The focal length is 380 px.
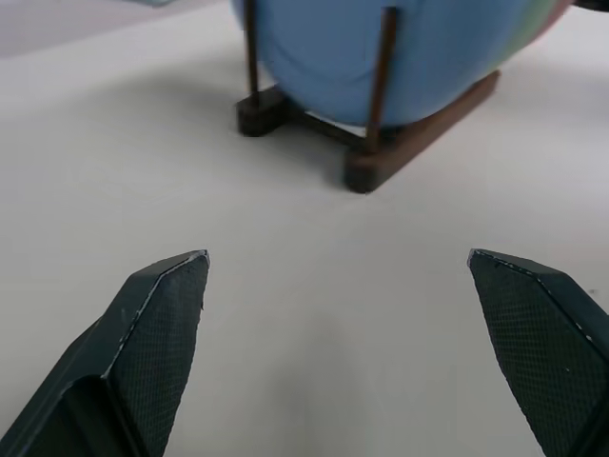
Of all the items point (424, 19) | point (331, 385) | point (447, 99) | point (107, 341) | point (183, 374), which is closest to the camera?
point (107, 341)

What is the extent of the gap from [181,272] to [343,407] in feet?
0.259

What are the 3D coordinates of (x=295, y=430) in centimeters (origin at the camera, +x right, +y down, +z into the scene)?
(-0.3, 6.4, 12.0)

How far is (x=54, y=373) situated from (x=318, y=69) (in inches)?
7.68

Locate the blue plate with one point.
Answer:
(328,52)

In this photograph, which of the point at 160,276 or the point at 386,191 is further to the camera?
the point at 386,191

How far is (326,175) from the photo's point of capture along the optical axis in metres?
0.236

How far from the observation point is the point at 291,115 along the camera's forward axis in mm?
275

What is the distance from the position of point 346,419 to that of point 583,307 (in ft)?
0.275

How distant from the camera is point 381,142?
22.7 centimetres

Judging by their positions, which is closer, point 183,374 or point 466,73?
point 183,374

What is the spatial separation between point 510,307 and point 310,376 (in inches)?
3.03

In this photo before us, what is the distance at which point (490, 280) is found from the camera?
0.304 ft

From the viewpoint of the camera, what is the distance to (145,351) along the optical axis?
65 millimetres

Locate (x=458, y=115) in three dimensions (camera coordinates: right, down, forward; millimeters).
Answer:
(117, -88, 285)

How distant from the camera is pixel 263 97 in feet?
0.890

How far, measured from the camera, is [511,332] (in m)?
0.083

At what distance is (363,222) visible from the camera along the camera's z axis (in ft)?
0.676
